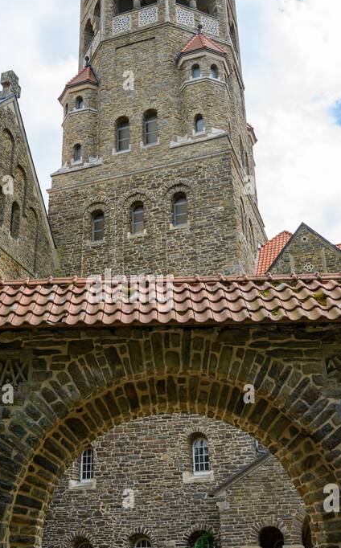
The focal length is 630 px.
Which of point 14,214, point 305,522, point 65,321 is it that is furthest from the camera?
point 14,214

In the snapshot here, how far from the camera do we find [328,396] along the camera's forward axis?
6492 millimetres

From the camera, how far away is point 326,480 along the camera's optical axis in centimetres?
648

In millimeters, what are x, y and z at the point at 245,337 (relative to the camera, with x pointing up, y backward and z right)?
(-688, -6739, 795)

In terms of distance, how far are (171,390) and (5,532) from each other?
242 cm

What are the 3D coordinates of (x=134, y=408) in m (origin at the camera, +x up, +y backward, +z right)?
(-1.58, -7.27, -0.42)

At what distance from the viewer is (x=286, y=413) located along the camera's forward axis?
6.57 metres

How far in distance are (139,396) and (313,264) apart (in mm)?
16678

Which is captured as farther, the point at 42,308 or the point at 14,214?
the point at 14,214

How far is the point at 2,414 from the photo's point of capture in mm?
6318

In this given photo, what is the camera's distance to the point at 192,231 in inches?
899

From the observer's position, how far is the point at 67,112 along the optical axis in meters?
27.3

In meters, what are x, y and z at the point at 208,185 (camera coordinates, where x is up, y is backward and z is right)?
(3.19, -23.38, 1.36)

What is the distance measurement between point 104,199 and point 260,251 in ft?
26.1

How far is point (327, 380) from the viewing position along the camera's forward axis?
259 inches

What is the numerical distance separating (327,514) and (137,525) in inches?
547

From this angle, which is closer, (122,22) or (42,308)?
(42,308)

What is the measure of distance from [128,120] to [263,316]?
69.9 feet

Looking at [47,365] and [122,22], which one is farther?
[122,22]

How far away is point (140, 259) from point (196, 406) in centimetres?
1584

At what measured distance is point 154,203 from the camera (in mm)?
24011

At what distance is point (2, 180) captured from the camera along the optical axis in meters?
21.3

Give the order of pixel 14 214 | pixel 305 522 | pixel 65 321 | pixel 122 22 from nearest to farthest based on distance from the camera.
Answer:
pixel 65 321
pixel 305 522
pixel 14 214
pixel 122 22
